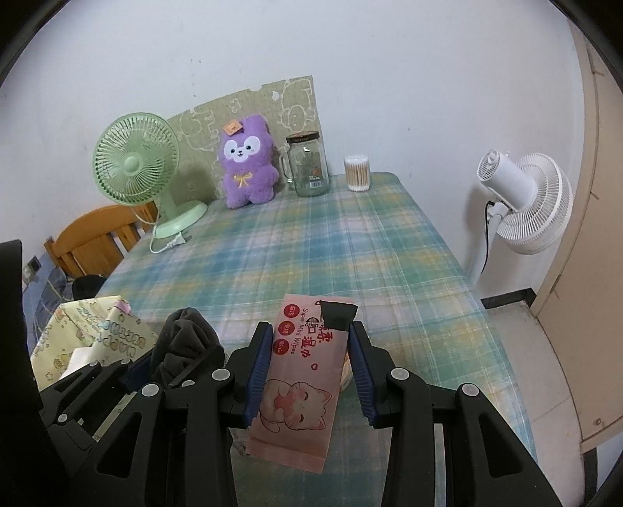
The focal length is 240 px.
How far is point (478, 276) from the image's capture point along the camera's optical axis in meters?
0.600

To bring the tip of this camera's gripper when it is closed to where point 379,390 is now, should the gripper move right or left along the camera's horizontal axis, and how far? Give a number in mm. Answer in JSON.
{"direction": "right", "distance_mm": 22}

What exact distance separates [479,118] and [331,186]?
493mm

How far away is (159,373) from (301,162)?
0.466 m

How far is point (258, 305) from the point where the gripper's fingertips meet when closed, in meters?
0.175

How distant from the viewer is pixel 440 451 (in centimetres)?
13.1

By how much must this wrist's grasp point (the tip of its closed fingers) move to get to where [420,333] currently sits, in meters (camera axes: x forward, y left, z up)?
(0.090, -0.111, -0.029)

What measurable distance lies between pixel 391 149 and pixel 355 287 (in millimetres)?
450

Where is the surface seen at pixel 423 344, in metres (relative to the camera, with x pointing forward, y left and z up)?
(0.209, -0.112, -0.074)

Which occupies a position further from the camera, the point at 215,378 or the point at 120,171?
the point at 120,171

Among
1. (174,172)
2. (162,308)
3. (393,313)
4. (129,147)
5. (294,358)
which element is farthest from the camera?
(174,172)

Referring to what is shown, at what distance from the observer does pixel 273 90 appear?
0.460m

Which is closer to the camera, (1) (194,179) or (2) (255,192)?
(2) (255,192)

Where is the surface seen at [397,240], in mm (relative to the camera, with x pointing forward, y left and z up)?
(344, -133, 43)

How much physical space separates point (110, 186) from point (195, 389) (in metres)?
0.556

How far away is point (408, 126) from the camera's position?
0.501 meters

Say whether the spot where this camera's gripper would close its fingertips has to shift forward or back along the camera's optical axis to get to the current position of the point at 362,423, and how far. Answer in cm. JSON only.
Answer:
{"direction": "forward", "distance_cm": 3.6}

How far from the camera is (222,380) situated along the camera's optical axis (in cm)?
7.3

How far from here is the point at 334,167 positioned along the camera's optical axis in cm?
58.8

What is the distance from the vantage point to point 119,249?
29.62 inches

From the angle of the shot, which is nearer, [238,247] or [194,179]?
[238,247]

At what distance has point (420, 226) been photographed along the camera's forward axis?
1.183 ft

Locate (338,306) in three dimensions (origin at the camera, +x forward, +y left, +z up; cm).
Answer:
(12.6, -1.5, -2.0)

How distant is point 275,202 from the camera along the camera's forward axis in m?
0.534

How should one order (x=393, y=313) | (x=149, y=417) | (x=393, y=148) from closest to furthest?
(x=149, y=417) → (x=393, y=313) → (x=393, y=148)

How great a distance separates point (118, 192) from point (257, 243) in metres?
0.362

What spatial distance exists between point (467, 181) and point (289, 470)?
30.83 inches
